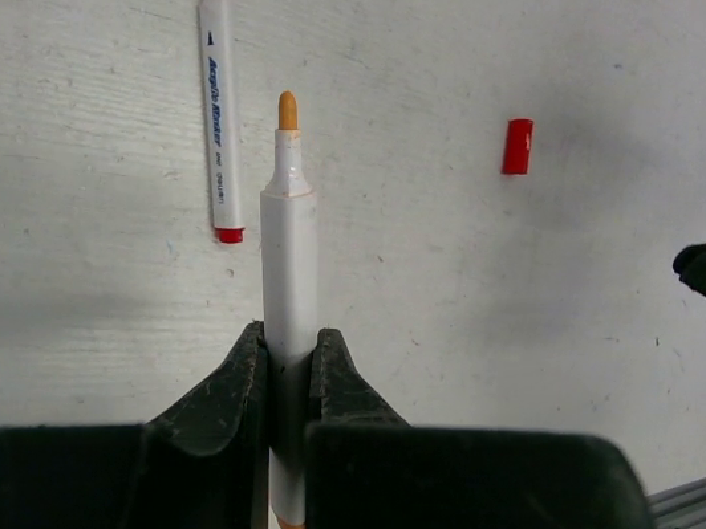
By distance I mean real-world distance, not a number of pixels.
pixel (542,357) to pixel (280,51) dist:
26.6 cm.
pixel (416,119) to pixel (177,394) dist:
17.5 cm.
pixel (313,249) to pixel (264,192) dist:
1.6 cm.
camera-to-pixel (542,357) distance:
36.5 cm.
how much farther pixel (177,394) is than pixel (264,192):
11.2 cm.
